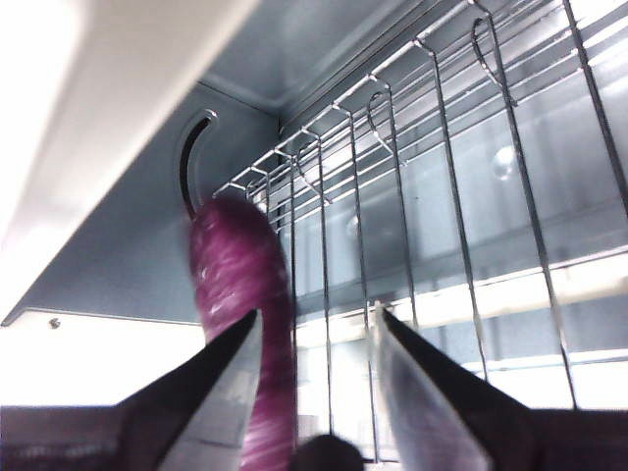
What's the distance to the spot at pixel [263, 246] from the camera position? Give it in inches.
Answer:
8.2 in
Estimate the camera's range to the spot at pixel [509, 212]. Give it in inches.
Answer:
7.5 in
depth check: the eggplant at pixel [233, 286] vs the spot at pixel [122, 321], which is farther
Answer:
the spot at pixel [122, 321]
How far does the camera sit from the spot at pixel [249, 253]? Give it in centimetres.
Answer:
20.4 cm
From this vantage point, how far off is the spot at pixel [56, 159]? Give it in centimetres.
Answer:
10.2 cm
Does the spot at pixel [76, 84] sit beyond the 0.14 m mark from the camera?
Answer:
no
